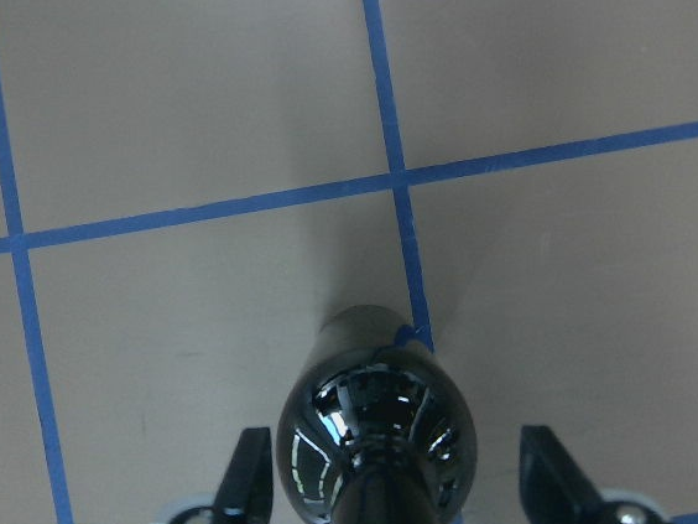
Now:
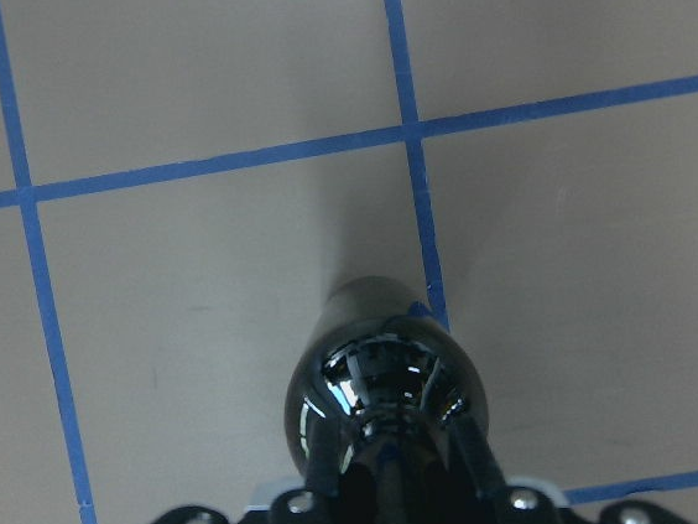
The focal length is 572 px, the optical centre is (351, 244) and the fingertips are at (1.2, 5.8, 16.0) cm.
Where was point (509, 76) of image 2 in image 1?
[491, 126]
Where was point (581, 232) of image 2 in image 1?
[565, 277]
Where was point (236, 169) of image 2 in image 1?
[227, 216]
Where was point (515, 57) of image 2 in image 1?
[497, 109]
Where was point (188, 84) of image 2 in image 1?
[180, 135]
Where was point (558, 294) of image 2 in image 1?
[544, 337]
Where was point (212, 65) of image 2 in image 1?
[203, 116]
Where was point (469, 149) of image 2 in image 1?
[455, 196]
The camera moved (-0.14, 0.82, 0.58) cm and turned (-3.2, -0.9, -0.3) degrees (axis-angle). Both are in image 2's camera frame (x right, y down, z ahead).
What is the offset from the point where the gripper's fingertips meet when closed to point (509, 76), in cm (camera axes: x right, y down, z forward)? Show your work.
Same point in image 1: (491, 126)
Lens distortion: small
Without the rotation = (491, 126) rotated by (3.2, 0.9, 0.3) degrees = (503, 92)
Shift in y = 92 - 76 = 16 px
Pixels from centre = 92 - 244 = -152 px
Depth = (focal length * move down - pixels from centre * move ahead) / shift = (572 * 0.82 - (-152) * 0.58) / 16 = (469.04 - (-88.16)) / 16 = 557.2 / 16 = 34.8 cm
Right of the camera = (x - centre x) * depth / focal length = (509 - 351) * 34.8 / 572 = 9.6 cm
Down from the camera = (y - centre y) * depth / focal length = (76 - 244) * 34.8 / 572 = -10.2 cm
Offset = (right, down, depth) - fingertips = (9.6, -10.2, 34.8) - (1.2, 5.8, 16.0) = (8.4, -16.0, 18.8) cm
Is that point where the fingertips would close? no
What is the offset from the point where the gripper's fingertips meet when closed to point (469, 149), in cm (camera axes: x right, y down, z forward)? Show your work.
Same point in image 1: (455, 196)
Lens distortion: small
Without the rotation = (455, 196) rotated by (3.2, 0.9, 0.3) degrees = (465, 164)
Shift in y = 164 - 149 = 15 px
Pixels from centre = 164 - 244 = -80 px
Depth = (focal length * move down - pixels from centre * move ahead) / shift = (572 * 0.82 - (-80) * 0.58) / 15 = (469.04 - (-46.4)) / 15 = 515.44 / 15 = 34.4 cm
Right of the camera = (x - centre x) * depth / focal length = (469 - 351) * 34.4 / 572 = 7.1 cm
Down from the camera = (y - centre y) * depth / focal length = (149 - 244) * 34.4 / 572 = -5.7 cm
Offset = (right, down, depth) - fingertips = (7.1, -5.7, 34.4) - (1.2, 5.8, 16.0) = (5.9, -11.5, 18.4) cm
Is that point where the fingertips would close? no
